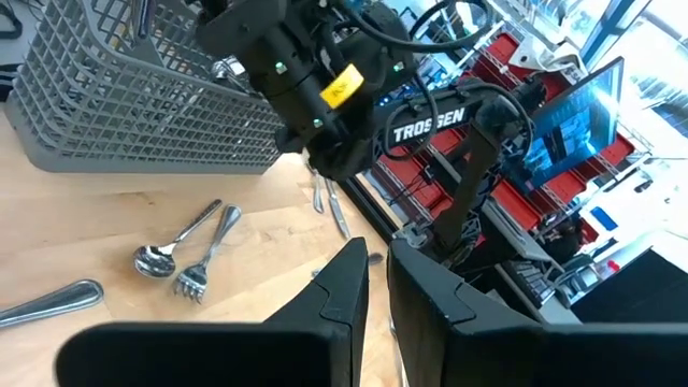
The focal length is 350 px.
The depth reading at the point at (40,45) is 28 centimetres.
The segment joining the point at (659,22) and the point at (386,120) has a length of 420 centimetres.
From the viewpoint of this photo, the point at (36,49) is 28 centimetres away.
